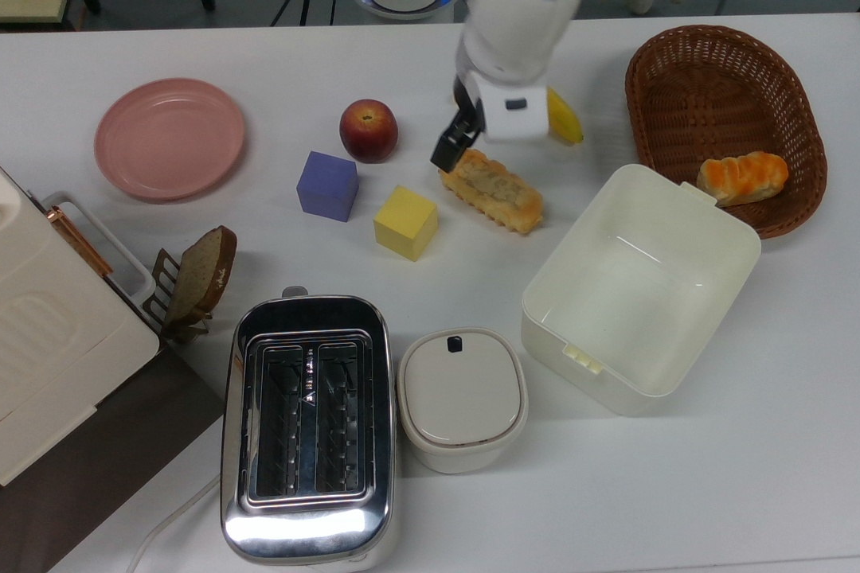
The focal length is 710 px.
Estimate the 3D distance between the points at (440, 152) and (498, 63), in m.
0.162
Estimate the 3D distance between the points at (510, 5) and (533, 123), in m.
0.135
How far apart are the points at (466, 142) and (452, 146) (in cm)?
4.2
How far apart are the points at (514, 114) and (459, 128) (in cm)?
11.0
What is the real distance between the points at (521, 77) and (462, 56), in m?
0.063
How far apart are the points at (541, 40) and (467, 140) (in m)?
0.220
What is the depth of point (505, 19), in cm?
58.9
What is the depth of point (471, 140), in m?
0.807
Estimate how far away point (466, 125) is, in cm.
78.0
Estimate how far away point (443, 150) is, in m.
0.788
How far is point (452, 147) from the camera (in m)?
0.773
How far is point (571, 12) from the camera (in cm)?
59.3
